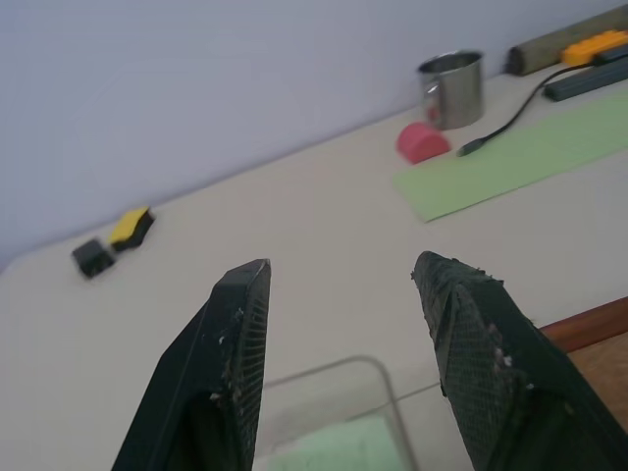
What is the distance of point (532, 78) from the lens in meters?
0.537

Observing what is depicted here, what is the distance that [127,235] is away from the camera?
0.518m

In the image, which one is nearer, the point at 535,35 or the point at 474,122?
the point at 474,122

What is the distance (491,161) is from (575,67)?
25.5cm

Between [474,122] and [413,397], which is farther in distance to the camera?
[474,122]

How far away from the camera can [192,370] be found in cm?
6.3

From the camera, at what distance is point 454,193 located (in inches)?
14.87

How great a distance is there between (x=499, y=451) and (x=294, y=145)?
0.577 metres

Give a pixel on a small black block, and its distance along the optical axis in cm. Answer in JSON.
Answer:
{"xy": [92, 258], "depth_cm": 48.5}

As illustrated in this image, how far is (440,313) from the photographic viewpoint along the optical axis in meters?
0.085

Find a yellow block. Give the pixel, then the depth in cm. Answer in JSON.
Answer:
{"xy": [130, 227], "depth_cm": 53.3}

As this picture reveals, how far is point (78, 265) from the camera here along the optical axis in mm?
485

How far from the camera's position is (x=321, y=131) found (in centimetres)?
60.3

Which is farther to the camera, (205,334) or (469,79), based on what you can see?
(469,79)

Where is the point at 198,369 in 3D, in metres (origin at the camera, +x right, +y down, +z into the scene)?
(-0.019, 0.021, 0.062)

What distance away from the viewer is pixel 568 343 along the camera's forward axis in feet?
0.686

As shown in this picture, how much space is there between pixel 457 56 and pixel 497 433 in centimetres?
55.2

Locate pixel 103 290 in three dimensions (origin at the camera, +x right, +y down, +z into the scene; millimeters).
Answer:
(-249, 63, 456)

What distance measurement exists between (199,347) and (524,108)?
1.698ft
